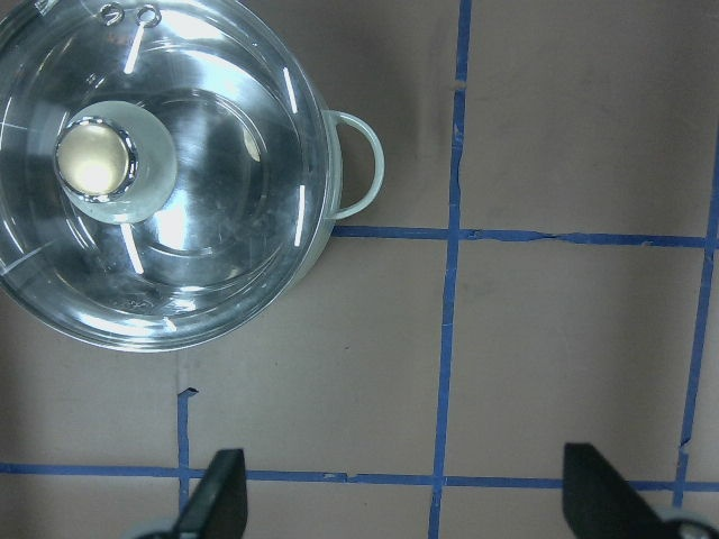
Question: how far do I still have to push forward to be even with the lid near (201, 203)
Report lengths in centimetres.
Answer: Roughly 23.1 cm.

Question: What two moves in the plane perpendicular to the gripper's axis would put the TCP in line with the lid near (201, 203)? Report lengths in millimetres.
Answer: It's 131 mm to the left and 86 mm up.

